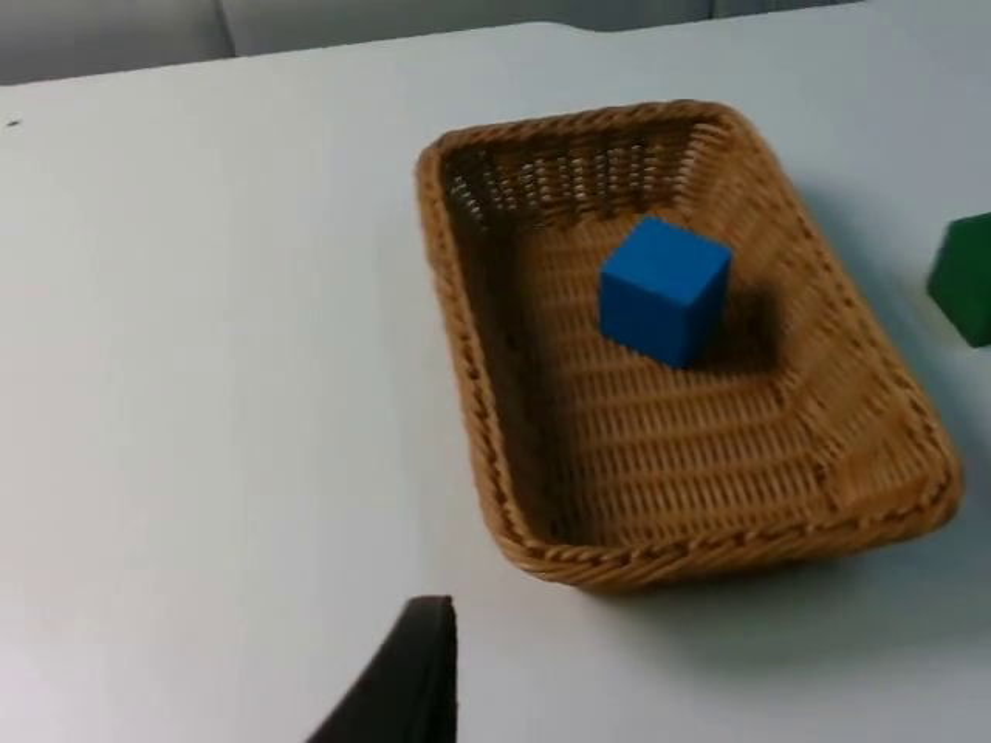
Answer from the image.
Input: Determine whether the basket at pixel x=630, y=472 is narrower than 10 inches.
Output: yes
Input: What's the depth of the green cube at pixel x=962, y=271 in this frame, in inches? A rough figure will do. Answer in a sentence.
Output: In camera coordinates, the green cube at pixel x=962, y=271 has a depth of 20 inches.
